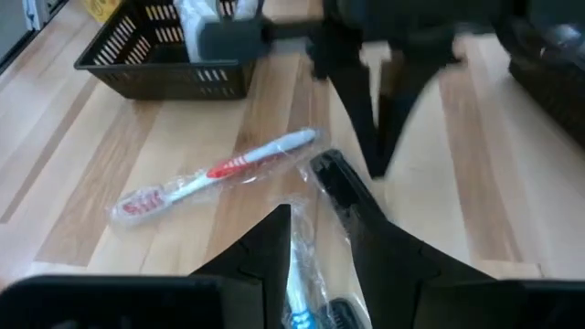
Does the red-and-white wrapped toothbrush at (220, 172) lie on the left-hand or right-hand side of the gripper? left
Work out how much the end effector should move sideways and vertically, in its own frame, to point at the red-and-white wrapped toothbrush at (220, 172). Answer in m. left by 0.067 meters / down by 0.030 meters
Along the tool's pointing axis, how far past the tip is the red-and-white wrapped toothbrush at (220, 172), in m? 0.118 meters
